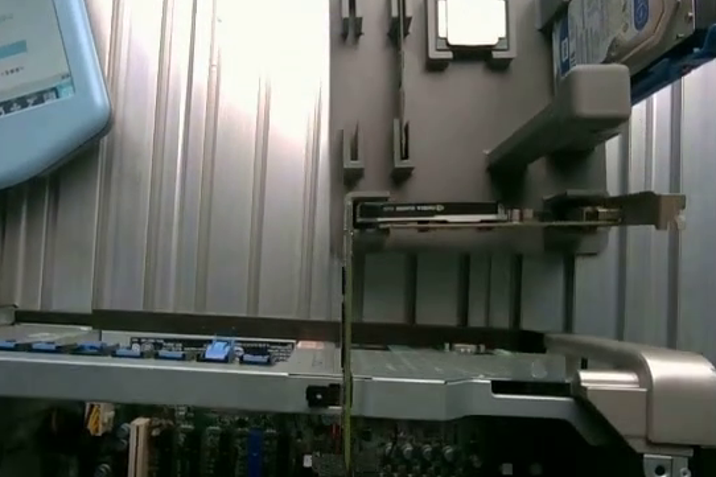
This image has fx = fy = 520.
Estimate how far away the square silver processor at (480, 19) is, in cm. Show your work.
Physical span ≈ 5.1 cm
Edge pixels: (437, 19), (506, 19)
Span in pixels = 506 - 437 = 69 px
Distance = focal length × physical span / span in pixels = 520 × 5.1 / 69 = 38.4 cm
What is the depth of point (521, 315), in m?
0.39
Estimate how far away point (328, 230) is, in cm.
39.2
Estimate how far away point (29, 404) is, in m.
0.30
